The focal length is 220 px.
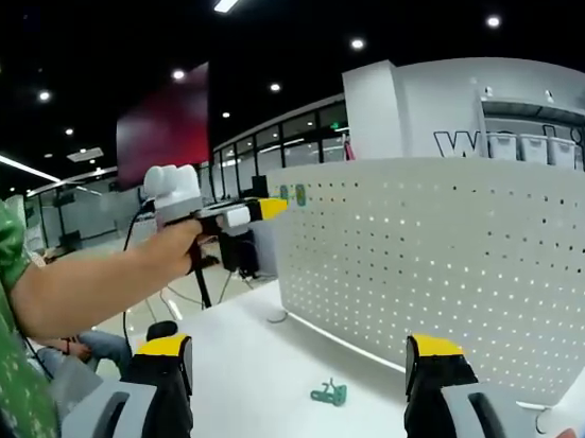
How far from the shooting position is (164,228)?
0.257 m

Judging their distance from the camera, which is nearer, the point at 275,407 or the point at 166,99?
the point at 275,407

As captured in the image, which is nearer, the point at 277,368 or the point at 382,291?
the point at 382,291

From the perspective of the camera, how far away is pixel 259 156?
5.118m

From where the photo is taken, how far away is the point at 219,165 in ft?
18.507

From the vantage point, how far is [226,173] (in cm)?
566.2

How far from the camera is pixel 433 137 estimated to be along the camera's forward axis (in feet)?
6.922

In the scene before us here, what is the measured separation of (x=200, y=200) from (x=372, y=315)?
13.21 inches

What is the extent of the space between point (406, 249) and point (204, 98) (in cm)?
65.6

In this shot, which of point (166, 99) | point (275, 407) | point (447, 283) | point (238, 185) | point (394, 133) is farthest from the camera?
point (238, 185)

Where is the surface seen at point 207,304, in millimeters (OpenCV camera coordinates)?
(-393, 388, 923)

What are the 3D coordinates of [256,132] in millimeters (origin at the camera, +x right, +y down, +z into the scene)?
(-894, -2159, 5209)

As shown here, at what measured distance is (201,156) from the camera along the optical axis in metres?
0.611

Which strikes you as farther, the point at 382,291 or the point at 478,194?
the point at 382,291

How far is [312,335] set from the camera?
46.4cm

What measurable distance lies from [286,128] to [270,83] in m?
1.389

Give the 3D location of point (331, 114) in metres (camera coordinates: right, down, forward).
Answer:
(0.685, -1.891, 3.661)

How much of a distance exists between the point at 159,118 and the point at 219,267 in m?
2.711

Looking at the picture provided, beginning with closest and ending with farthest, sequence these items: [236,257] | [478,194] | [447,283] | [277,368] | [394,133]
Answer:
[478,194] < [447,283] < [277,368] < [394,133] < [236,257]

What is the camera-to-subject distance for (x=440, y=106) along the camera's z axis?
6.389 ft

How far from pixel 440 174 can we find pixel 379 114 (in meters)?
2.536

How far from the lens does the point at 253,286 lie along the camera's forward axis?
7.861 ft

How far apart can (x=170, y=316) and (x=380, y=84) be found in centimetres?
352.5
